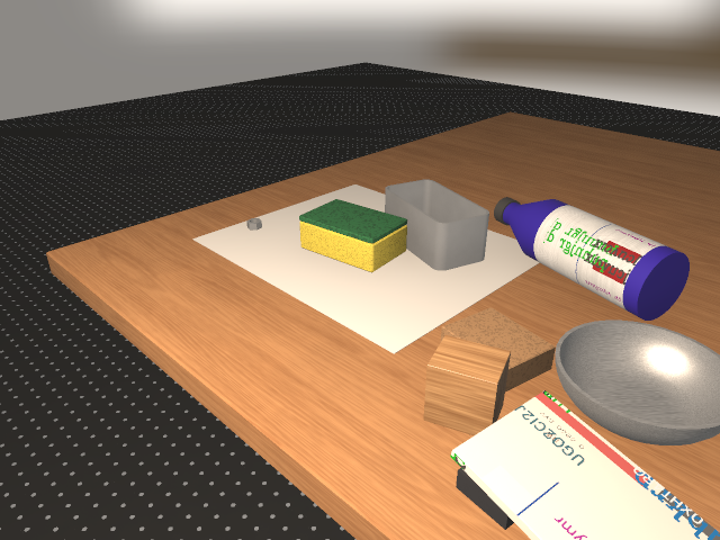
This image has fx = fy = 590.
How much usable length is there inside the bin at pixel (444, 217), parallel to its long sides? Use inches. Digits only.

5

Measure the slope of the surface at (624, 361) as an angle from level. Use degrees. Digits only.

42

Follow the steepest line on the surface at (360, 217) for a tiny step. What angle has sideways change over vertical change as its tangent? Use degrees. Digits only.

90

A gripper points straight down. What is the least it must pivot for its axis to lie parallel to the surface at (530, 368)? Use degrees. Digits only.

0

